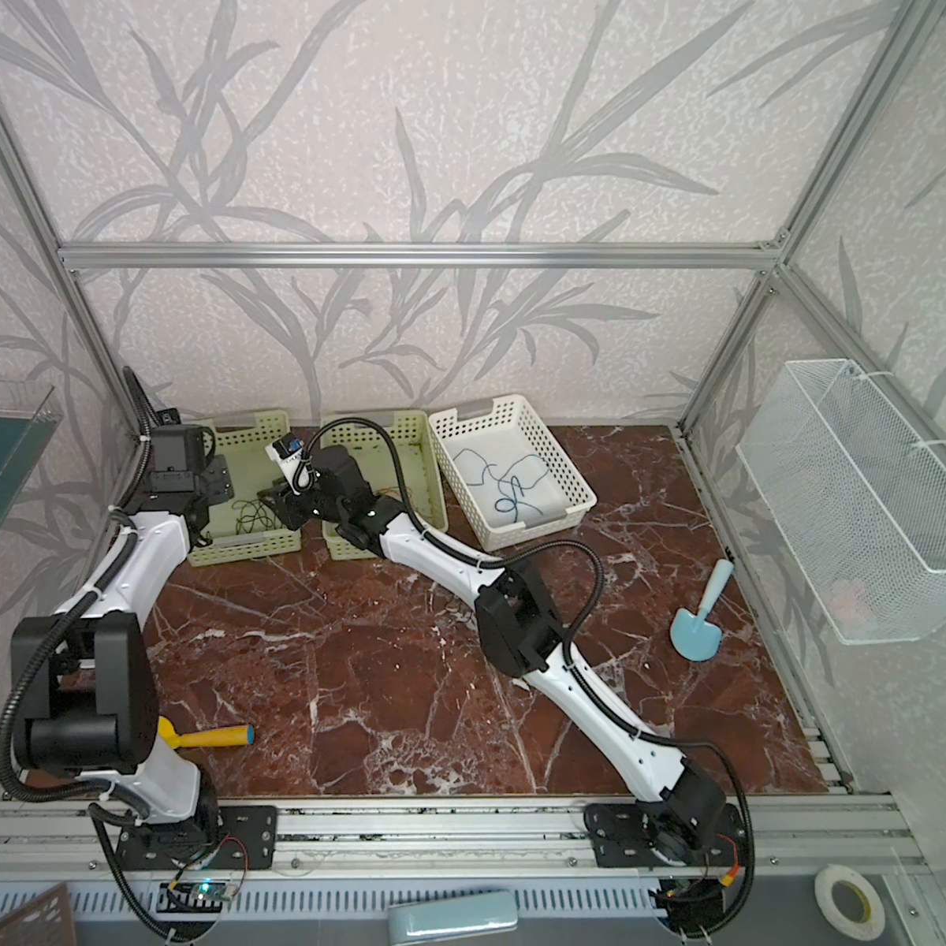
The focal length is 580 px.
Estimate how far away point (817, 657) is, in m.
0.92
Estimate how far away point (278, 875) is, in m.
0.73
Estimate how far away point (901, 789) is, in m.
0.77
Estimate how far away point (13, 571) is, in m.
0.89
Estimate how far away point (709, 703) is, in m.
0.87
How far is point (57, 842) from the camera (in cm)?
76.5
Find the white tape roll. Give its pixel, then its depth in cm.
(831, 874), 71.8 cm
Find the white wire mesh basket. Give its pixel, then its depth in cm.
(888, 537), 64.1 cm
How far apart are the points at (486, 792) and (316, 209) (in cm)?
90.5
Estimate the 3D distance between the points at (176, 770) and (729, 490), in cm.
109.8
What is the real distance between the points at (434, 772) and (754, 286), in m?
0.97
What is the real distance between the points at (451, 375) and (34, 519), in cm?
79.8
